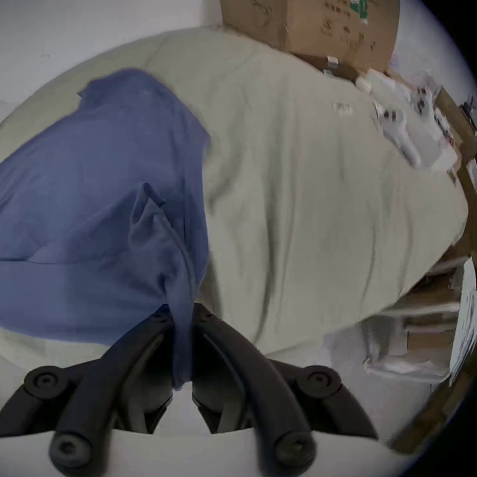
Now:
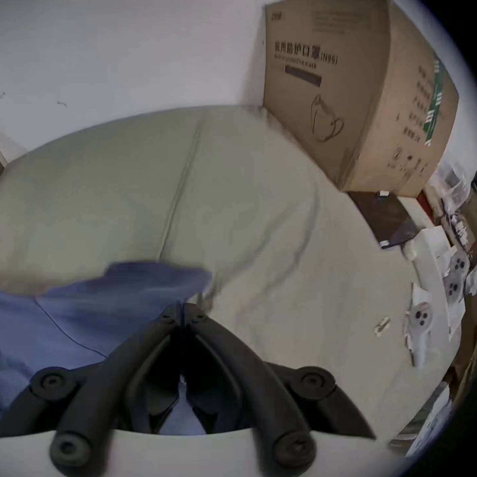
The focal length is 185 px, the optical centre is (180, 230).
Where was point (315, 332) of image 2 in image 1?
[262, 94]
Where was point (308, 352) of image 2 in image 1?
[259, 102]
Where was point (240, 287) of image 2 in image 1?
[190, 81]
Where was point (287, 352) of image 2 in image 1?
[238, 101]
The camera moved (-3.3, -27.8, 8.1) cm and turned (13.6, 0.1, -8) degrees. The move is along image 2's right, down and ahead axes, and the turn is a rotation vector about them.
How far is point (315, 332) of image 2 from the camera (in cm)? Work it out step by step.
Match in image 1: (262, 94)
Lens distortion: too large to triangulate
Depth ≈ 18.8 cm
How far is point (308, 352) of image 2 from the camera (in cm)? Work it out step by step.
Match in image 1: (259, 102)
Lens distortion: too large to triangulate
Depth ≈ 17.4 cm
